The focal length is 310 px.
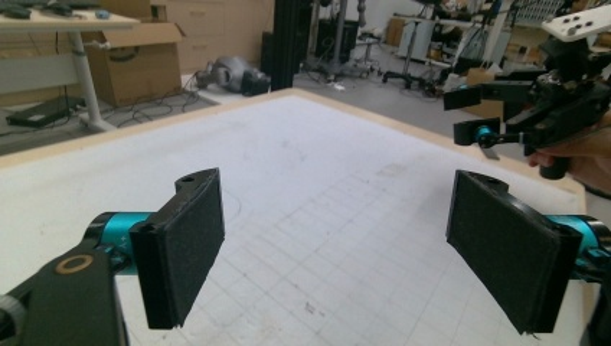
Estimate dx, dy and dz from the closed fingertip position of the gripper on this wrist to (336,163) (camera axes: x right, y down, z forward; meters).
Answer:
(0.031, -0.020, 0.299)

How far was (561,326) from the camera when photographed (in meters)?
0.233

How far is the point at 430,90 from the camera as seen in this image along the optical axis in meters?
3.322

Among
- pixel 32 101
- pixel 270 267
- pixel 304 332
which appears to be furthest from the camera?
pixel 32 101

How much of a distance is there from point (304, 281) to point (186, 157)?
0.749 ft

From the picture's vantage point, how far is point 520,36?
3.801 meters

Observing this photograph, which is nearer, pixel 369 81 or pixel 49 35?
pixel 49 35

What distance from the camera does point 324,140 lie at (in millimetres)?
472

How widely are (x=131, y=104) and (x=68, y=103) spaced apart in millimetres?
368

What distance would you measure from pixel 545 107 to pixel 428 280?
0.191m

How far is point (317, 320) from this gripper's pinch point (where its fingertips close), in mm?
138

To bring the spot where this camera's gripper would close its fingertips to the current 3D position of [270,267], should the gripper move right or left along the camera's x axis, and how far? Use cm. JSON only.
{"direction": "left", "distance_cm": 3.8}

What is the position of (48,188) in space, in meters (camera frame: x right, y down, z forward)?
(-0.256, 0.015, 0.308)

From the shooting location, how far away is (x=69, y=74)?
1.594 metres

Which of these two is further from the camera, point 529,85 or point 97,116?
point 97,116

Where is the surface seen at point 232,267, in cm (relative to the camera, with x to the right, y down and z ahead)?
(-5.8, 7.4, 24.7)

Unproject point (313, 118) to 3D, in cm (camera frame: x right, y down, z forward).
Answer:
(1.3, -9.5, 54.7)

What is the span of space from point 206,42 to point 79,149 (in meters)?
2.827

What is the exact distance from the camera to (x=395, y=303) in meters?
0.234

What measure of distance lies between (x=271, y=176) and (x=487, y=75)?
288.0 cm

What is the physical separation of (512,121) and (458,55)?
11.107 feet

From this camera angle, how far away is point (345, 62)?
3.791 m

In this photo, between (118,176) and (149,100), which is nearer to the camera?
(118,176)

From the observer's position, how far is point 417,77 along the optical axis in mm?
3419

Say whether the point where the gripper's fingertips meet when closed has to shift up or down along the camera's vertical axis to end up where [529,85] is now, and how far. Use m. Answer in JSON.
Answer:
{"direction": "up", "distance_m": 0.097}

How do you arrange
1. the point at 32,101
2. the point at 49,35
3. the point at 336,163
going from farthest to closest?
the point at 32,101 → the point at 49,35 → the point at 336,163

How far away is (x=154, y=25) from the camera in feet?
6.827
